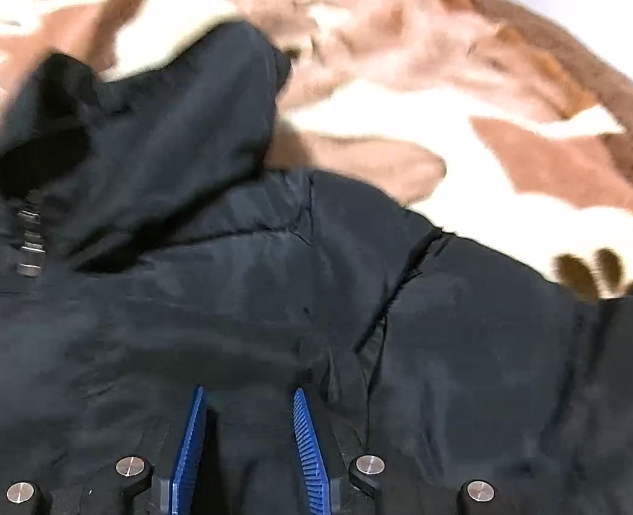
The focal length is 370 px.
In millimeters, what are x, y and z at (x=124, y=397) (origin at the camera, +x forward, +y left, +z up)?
(109, 65, -48)

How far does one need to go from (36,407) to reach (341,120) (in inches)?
11.60

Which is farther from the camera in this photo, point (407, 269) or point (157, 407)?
point (407, 269)

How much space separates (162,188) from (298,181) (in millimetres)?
69

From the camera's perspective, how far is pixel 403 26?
0.418 metres

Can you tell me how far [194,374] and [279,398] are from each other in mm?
31

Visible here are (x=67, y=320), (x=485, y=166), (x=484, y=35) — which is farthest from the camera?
(x=484, y=35)

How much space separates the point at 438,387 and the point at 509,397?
0.030m

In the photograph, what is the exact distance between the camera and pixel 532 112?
0.317m

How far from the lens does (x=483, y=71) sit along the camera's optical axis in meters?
0.382

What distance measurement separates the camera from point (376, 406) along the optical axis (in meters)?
0.127

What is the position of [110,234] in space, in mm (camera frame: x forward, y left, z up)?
(171, 105, 14)

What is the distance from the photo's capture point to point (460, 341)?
137 mm

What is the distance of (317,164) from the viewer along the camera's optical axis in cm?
25.9

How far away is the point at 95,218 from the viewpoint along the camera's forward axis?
17.6 cm

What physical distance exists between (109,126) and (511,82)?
1.364 ft

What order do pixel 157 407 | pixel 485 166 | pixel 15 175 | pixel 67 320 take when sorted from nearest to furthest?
1. pixel 157 407
2. pixel 67 320
3. pixel 15 175
4. pixel 485 166

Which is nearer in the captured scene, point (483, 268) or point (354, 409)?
point (354, 409)

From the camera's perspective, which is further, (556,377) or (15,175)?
(15,175)

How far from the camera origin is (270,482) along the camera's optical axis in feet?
0.304

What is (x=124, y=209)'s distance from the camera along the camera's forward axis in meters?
0.171

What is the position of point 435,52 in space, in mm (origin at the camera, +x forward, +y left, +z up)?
(409, -163, 265)

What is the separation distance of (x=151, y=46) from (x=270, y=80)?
32.7 centimetres
